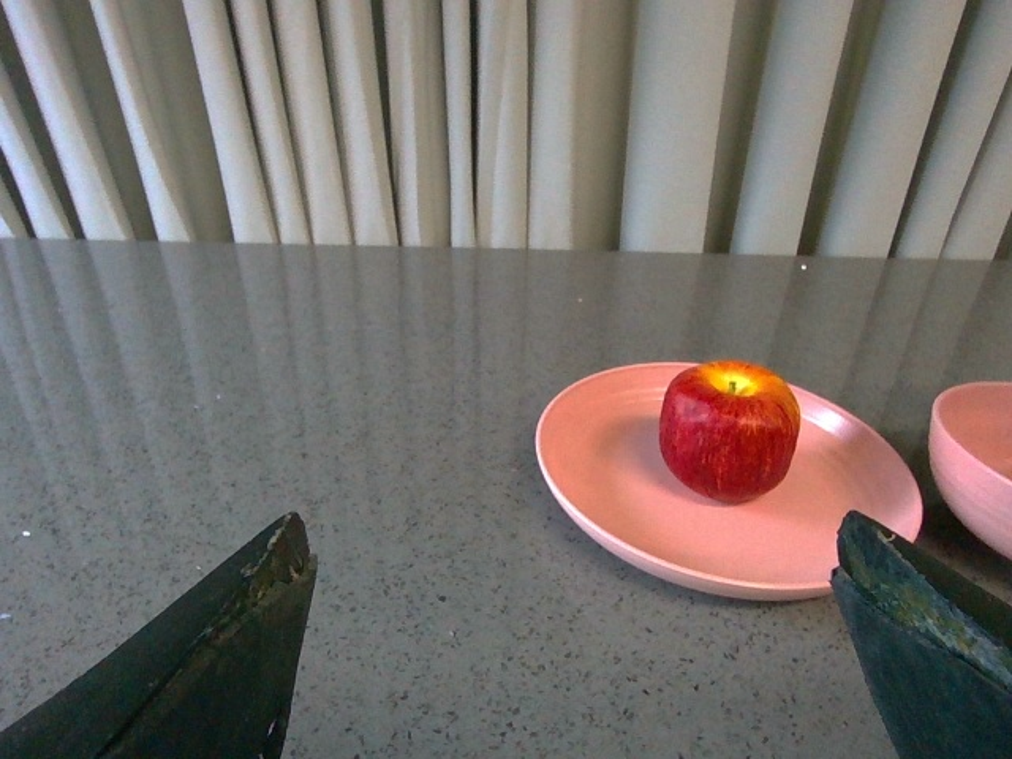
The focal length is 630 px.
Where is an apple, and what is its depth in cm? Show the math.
Position in the image: (729, 411)
Edge pixels: (661, 415), (795, 445)
Size in the image = √((795 − 661)² + (445 − 415)²) = 137 px
Actual size ≈ 6.6 cm
Depth = focal length × actual size / size in the image = 630 × 6.6 / 137 = 30.4 cm
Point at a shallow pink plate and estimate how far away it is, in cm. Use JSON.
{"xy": [767, 549], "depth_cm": 30.9}
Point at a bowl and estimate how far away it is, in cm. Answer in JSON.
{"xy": [971, 415], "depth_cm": 35.3}
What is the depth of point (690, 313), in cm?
58.6
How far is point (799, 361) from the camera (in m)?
0.504
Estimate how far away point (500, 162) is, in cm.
68.0
